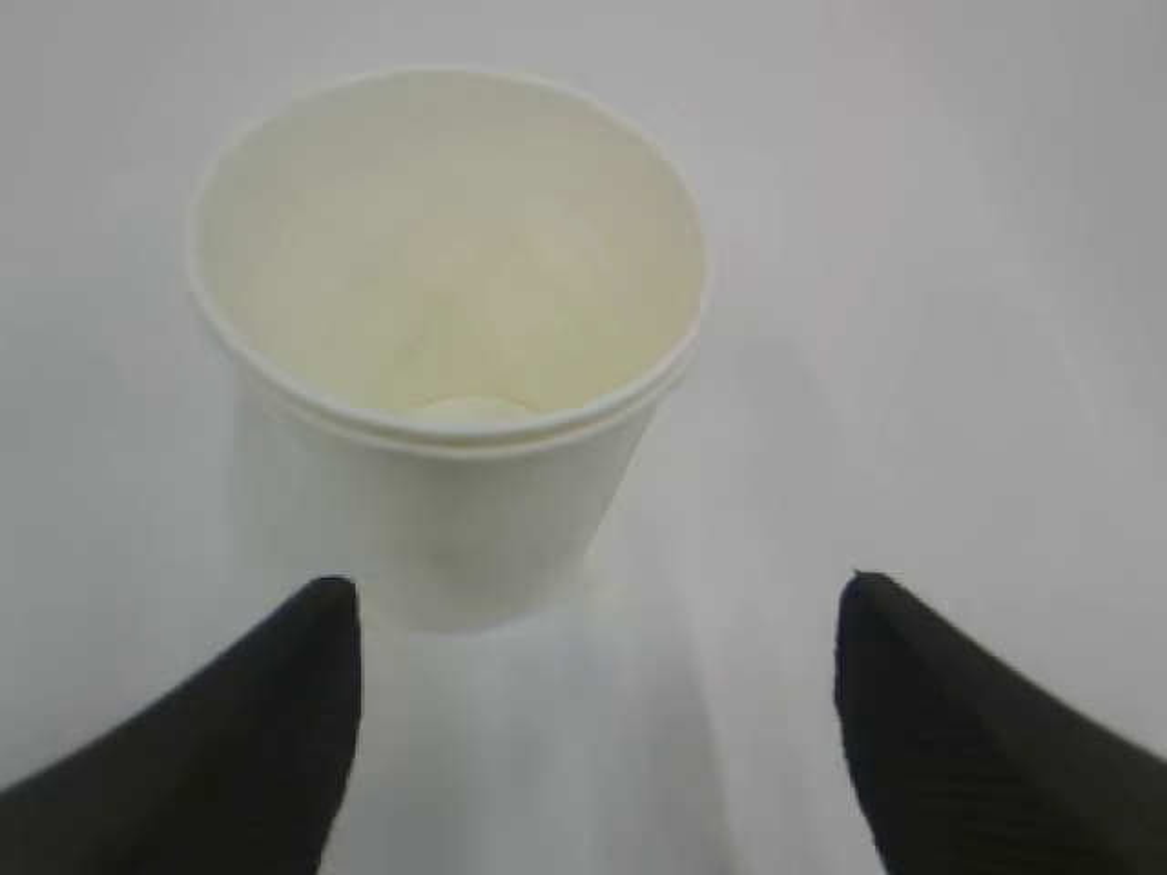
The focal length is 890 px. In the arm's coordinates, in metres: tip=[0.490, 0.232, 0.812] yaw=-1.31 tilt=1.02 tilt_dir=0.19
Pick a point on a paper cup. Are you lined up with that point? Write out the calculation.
Paper cup: pixel (451, 327)
Spot straight below the gripper: (562, 767)
Error right in the image ≈ -0.028 m
Error up in the image ≈ 0.077 m
Image right, in the arm's axes = (cos(yaw), sin(yaw)) = (cos(-1.31), sin(-1.31)) = (0.258, -0.966)
Image up, in the arm's axes = (-sin(yaw), cos(yaw)) = (0.966, 0.258)
Move = error right × image right + error up × image up = -0.028 × (0.258, -0.966) + 0.077 × (0.966, 0.258) = (0.067, 0.047) m
New position = tip + move = (0.490, 0.232) + (0.067, 0.047) = (0.557, 0.279) m
Distance to move = √(0.067² + 0.047²) = 0.082 m
Lined up (within 0.02 m)? 0.082 ≥ 0.02, so no
